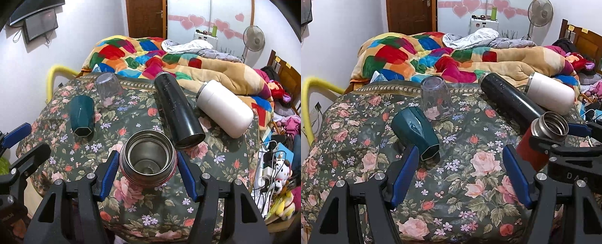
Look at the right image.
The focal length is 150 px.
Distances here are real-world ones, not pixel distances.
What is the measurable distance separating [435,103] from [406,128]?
0.093 m

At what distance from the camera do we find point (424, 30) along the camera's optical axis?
2234mm

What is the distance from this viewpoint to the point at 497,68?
66.0 centimetres

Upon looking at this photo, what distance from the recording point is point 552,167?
98mm

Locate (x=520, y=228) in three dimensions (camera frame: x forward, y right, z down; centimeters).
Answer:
(17.3, 10.7, 17.7)

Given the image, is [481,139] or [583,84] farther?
[583,84]

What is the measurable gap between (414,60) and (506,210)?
0.750 metres

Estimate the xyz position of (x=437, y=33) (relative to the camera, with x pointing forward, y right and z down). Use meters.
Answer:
(0.964, -0.114, -0.658)

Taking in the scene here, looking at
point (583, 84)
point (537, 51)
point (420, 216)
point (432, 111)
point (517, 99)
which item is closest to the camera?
point (420, 216)

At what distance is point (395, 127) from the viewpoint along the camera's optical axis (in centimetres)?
25.6

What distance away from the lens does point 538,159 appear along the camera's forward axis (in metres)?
0.168

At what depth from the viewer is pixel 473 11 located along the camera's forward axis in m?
1.600

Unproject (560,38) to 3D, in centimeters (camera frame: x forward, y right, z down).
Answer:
(112.3, 122.3, -92.9)

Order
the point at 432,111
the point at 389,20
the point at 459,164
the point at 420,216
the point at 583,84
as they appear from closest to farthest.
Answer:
the point at 420,216, the point at 459,164, the point at 432,111, the point at 583,84, the point at 389,20

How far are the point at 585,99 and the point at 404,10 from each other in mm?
2819

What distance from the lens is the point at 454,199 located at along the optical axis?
0.215 m

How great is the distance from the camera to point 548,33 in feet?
4.534

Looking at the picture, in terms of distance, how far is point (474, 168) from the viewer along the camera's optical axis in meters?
0.252

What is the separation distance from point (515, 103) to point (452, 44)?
79.9 cm

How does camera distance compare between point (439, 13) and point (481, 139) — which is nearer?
point (481, 139)

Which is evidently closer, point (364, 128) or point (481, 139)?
point (481, 139)

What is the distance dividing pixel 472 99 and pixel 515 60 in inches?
19.12

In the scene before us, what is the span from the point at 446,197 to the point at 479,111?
0.699 feet
